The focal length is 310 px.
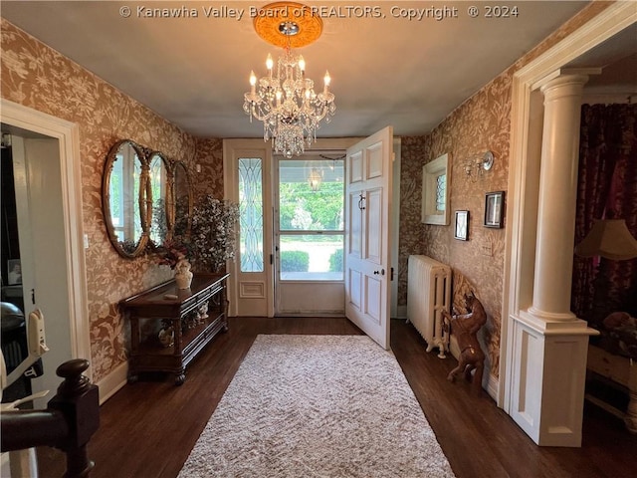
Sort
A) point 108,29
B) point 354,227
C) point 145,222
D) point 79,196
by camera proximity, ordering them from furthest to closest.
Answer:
1. point 354,227
2. point 145,222
3. point 79,196
4. point 108,29

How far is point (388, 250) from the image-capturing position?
127 inches

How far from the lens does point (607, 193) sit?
2385mm

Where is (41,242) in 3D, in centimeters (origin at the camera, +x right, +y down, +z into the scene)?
(-191, 2, 213)

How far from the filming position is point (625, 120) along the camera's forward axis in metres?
2.31

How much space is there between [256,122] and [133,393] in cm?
292

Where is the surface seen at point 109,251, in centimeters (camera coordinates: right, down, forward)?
(-173, 10, 257)

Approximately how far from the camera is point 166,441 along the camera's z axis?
79.4 inches

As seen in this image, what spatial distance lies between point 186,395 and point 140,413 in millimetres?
335

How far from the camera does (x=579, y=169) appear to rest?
2303mm

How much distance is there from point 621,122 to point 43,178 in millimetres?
4164

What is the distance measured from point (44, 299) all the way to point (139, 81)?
178cm

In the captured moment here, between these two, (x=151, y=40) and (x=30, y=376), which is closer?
(x=151, y=40)

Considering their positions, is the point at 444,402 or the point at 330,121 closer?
the point at 444,402

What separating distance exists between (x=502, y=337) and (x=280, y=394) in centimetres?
178

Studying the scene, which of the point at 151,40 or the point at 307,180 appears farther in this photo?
the point at 307,180

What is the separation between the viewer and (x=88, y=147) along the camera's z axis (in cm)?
233

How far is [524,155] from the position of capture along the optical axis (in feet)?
6.85

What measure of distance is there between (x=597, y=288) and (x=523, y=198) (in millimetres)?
1127

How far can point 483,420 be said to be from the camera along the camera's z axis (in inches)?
87.0

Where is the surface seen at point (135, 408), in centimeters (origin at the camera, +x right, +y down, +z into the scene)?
(-140, 130, 237)

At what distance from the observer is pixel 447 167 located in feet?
11.1

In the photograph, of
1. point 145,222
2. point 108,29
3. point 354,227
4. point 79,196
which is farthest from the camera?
point 354,227
